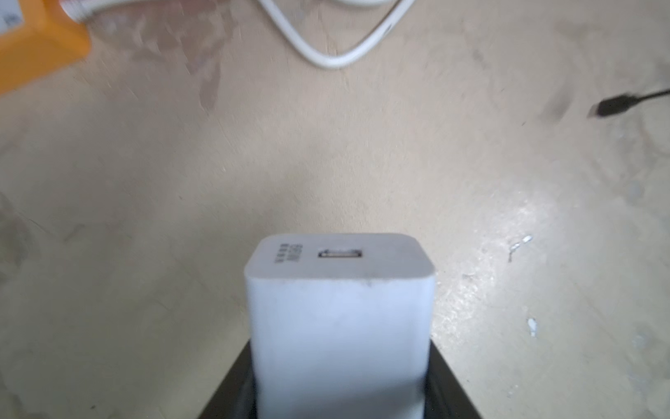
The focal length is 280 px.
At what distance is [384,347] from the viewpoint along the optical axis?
0.236 feet

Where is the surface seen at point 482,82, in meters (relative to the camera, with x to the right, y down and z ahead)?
(0.100, -0.081, 0.181)

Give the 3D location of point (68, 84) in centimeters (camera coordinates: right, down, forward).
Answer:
(-19.3, -8.5, 20.2)

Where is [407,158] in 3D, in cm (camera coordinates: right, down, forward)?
(4.9, -3.3, 18.3)

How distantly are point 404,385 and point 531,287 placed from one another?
147 mm

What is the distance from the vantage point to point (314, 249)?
0.263ft

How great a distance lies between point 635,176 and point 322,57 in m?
0.218

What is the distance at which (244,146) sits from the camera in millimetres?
191

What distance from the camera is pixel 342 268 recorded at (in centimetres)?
7.2

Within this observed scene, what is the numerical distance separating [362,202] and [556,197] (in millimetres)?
127

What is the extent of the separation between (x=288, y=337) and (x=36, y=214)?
0.775ft

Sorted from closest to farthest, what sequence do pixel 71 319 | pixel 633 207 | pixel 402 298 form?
pixel 402 298 < pixel 633 207 < pixel 71 319

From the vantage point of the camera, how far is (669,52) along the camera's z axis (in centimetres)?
17.3

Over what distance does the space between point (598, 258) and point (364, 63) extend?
0.194 m

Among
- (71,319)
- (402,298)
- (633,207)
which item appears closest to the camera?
(402,298)

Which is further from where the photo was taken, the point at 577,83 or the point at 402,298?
the point at 577,83

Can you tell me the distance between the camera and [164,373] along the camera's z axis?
7.47 inches

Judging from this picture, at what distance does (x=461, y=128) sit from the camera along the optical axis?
0.593 ft

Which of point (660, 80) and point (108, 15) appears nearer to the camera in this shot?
point (660, 80)

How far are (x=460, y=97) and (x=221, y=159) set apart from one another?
167 millimetres

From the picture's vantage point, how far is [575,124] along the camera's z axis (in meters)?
0.176

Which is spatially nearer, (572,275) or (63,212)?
(572,275)

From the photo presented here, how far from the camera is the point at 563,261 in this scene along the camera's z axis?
6.87 inches
